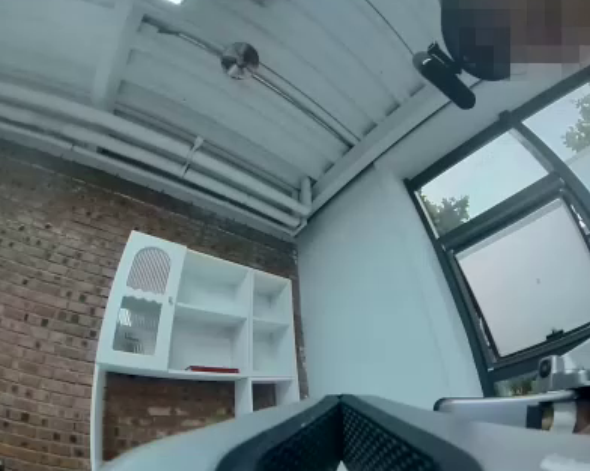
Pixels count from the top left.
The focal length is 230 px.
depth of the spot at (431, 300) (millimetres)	987
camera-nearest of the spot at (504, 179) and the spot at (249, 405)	spot at (249, 405)
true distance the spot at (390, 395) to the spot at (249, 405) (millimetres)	745
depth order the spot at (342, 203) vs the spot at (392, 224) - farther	spot at (342, 203)
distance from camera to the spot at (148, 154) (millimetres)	1472
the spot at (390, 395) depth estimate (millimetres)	920
